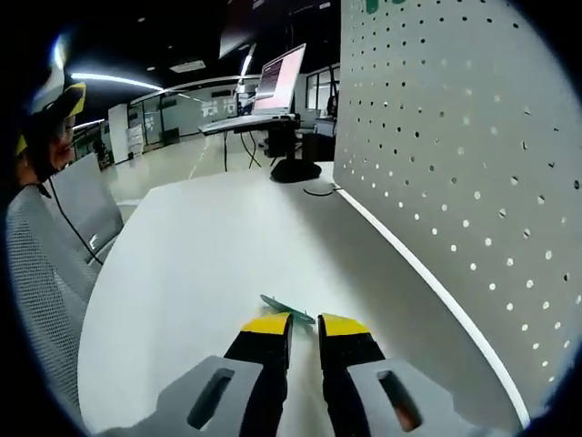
**At which pixel can you see the table, and how far away, in centimeters?**
x=200, y=264, 17.5 centimeters

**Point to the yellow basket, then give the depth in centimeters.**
no yellow basket in this image

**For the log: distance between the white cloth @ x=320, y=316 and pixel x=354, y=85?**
not in the image

